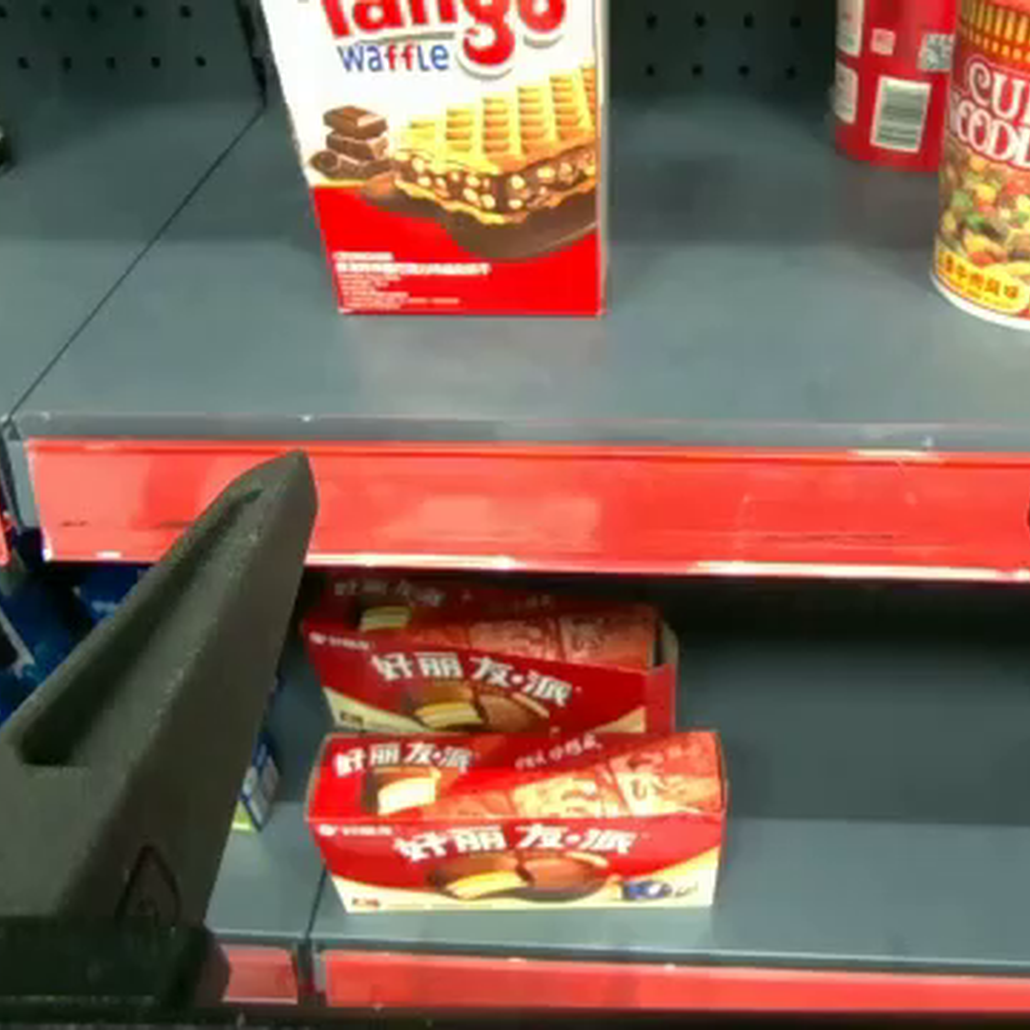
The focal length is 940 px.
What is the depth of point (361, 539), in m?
0.30
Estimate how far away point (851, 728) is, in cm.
69.8
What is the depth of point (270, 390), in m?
0.31
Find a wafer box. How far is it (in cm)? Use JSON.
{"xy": [442, 90], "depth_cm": 29.9}
